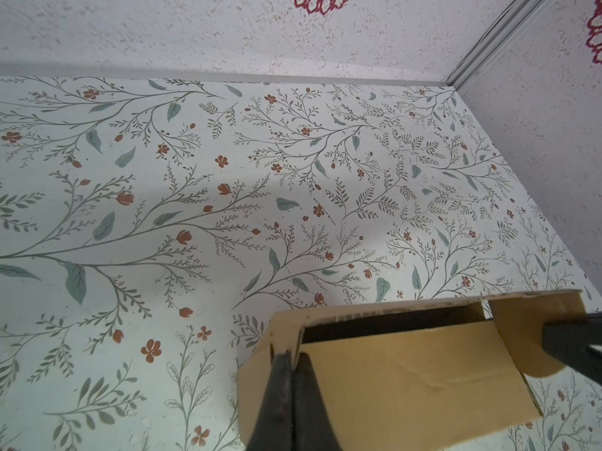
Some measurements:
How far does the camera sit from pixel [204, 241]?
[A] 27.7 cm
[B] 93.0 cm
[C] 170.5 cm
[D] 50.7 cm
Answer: [A] 27.7 cm
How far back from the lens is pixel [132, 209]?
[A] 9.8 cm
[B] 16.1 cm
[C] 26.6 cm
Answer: [C] 26.6 cm
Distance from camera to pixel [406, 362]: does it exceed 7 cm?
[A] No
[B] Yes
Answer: [B] Yes
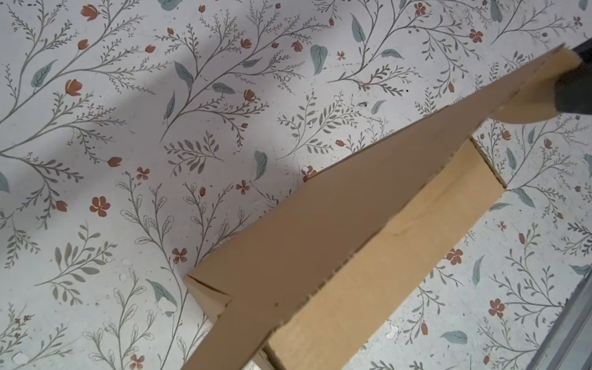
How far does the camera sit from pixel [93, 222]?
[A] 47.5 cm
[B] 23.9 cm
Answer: [B] 23.9 cm
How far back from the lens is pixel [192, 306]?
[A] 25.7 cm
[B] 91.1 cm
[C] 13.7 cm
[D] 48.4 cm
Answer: [A] 25.7 cm
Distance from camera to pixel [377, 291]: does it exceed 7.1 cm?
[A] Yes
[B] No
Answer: [A] Yes
